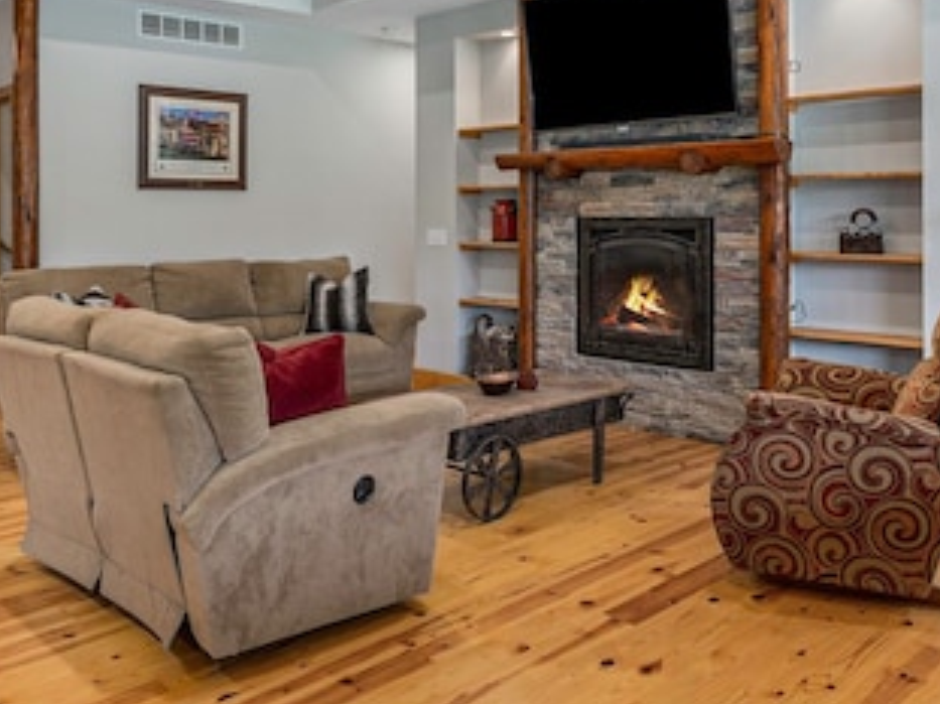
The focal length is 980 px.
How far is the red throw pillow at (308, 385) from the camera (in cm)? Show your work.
Endpoints: (264, 384), (346, 372)
Physical span ~ 25.0 cm
Span in pixels = sqrt((346 - 264)**2 + (384 - 372)**2) = 83 px
Distance = focal length * physical span / span in pixels = 980 * 25.0 / 83 = 295.2 cm
